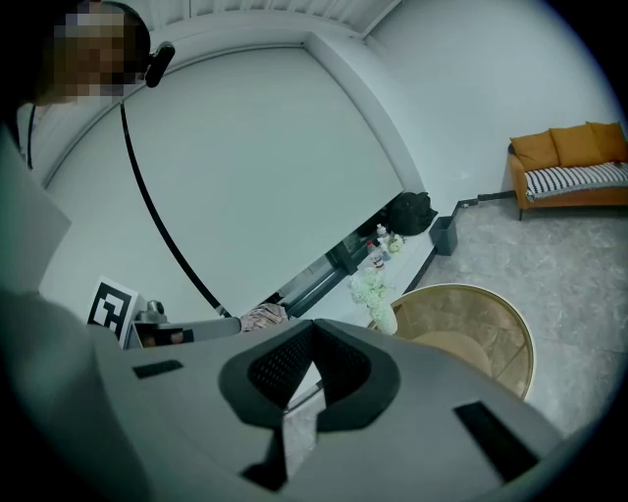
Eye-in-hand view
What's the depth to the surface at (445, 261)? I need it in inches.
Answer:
42.7 inches
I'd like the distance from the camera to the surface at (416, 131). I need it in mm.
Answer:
1085 millimetres
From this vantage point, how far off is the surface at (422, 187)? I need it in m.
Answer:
1.114 metres
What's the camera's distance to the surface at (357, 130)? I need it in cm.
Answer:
104.6 centimetres
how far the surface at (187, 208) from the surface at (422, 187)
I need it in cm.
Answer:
176.5 centimetres
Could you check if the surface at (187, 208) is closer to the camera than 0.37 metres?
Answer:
No
